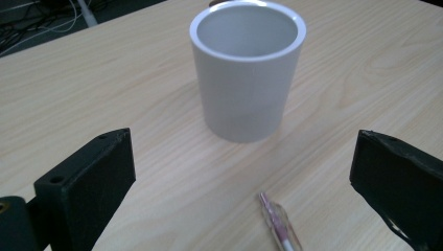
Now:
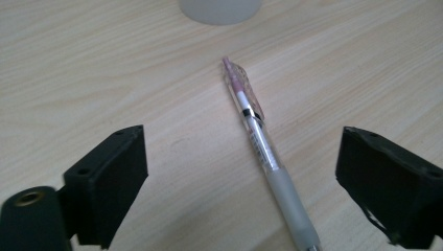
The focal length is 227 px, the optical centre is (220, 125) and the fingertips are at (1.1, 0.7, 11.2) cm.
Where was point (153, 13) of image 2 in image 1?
[181, 131]
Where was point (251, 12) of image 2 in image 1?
[276, 126]
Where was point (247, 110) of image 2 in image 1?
out of view
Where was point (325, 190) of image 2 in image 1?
out of view
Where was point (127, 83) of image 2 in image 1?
[171, 227]
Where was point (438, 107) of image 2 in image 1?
out of view
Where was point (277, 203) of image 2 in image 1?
out of view
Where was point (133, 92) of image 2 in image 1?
[178, 240]
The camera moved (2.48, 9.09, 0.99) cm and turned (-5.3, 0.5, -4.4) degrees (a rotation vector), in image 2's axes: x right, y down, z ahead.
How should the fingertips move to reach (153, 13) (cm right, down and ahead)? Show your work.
In image 1: (181, 131)
Lens distortion: small
Without the rotation = (181, 131) rotated by (5.3, -0.5, 4.4) degrees = (179, 107)
Shift in y = 107 - 13 = 94 px
Pixels from centre = 107 - 125 = -18 px
Depth = (focal length · move down - pixels from centre · move ahead) / shift = (227 · 9.09 - (-18) · 0.99) / 94 = (2063.43 - (-17.82)) / 94 = 2081.25 / 94 = 22.1 cm
Right of the camera = (x - centre x) · depth / focal length = (153 - 220) · 22.1 / 227 = -6.5 cm
Down from the camera = (y - centre y) · depth / focal length = (13 - 125) · 22.1 / 227 = -10.9 cm
From the fingertips = (right, down, depth) - fingertips = (-6.5, -10.9, 22.1) - (1.1, 0.7, 11.2) = (-7.6, -11.6, 10.9) cm
Between the fingers? no
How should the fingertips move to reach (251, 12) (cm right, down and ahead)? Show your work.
In image 1: (276, 126)
Lens distortion: small
Without the rotation = (276, 126) rotated by (5.3, -0.5, 4.4) degrees = (275, 109)
Shift in y = 109 - 12 = 97 px
Pixels from centre = 109 - 125 = -16 px
Depth = (focal length · move down - pixels from centre · move ahead) / shift = (227 · 9.09 - (-16) · 0.99) / 97 = (2063.43 - (-15.84)) / 97 = 2079.27 / 97 = 21.4 cm
Right of the camera = (x - centre x) · depth / focal length = (251 - 220) · 21.4 / 227 = 2.9 cm
Down from the camera = (y - centre y) · depth / focal length = (12 - 125) · 21.4 / 227 = -10.7 cm
From the fingertips = (right, down, depth) - fingertips = (2.9, -10.7, 21.4) - (1.1, 0.7, 11.2) = (1.8, -11.4, 10.2) cm
Between the fingers? no
